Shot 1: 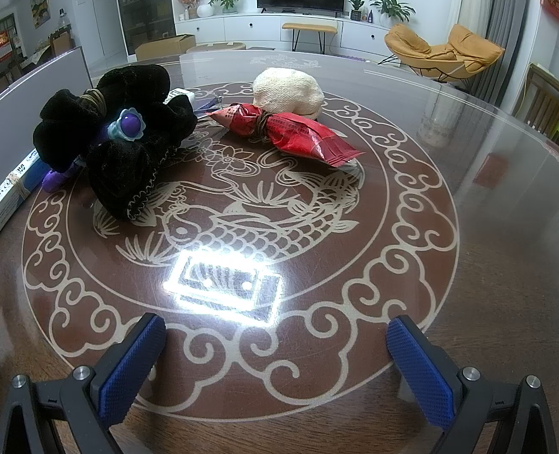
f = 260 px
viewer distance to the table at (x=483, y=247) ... 13.8 cm
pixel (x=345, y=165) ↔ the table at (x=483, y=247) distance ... 11.5 cm
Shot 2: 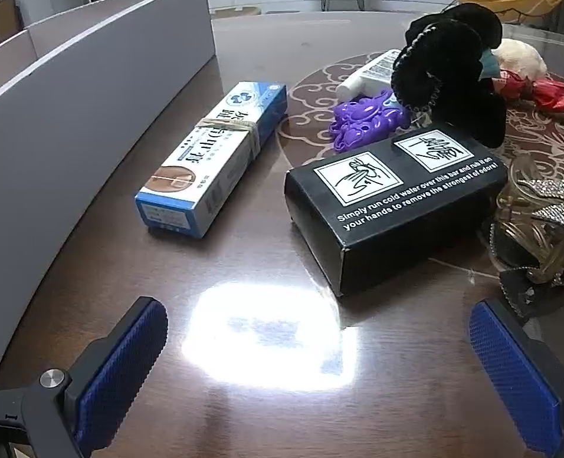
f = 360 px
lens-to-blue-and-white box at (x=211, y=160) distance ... 21.2 cm
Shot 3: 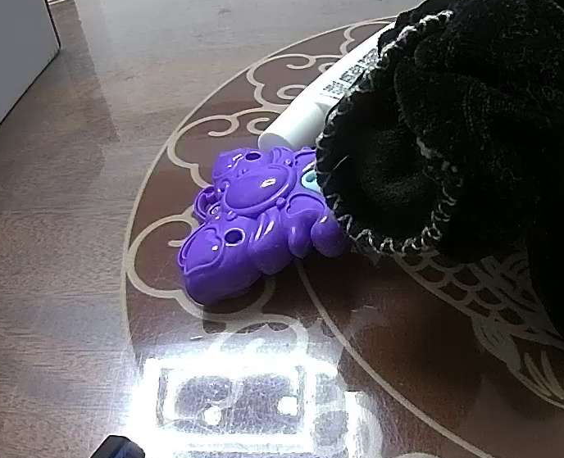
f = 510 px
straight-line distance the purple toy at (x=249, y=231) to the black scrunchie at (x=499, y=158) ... 6.5 cm
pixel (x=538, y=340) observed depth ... 11.0 cm
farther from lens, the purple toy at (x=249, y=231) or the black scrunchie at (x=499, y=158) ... the purple toy
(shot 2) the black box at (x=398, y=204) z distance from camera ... 14.9 cm
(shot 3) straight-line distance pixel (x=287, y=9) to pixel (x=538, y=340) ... 22.6 cm
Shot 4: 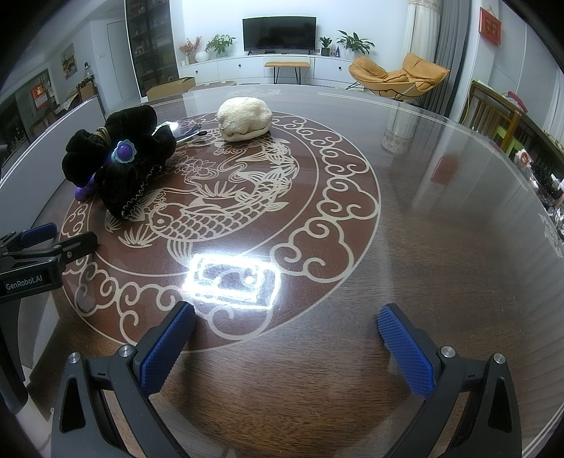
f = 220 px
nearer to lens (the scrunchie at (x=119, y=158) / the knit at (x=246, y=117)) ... the scrunchie
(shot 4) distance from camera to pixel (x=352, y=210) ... 15.6 cm
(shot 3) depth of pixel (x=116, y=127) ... 19.8 cm
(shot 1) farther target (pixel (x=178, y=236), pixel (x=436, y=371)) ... pixel (x=178, y=236)
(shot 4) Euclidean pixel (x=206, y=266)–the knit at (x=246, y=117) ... 15.7 cm
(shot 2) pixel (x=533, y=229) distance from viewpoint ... 11.3 cm
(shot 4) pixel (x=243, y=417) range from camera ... 7.8 cm
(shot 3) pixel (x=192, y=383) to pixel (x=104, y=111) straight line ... 14.1 cm
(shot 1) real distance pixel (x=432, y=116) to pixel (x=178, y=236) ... 30.0 cm
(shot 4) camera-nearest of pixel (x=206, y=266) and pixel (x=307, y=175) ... pixel (x=206, y=266)
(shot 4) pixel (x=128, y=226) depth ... 14.8 cm
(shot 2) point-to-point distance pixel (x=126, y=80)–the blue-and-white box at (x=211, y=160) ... 11.1 cm
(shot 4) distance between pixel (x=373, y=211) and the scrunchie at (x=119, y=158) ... 21.6 cm
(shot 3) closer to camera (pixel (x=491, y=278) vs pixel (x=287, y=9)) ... pixel (x=491, y=278)
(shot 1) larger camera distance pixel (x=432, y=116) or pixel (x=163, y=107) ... pixel (x=432, y=116)
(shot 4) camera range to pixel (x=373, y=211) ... 15.5 cm
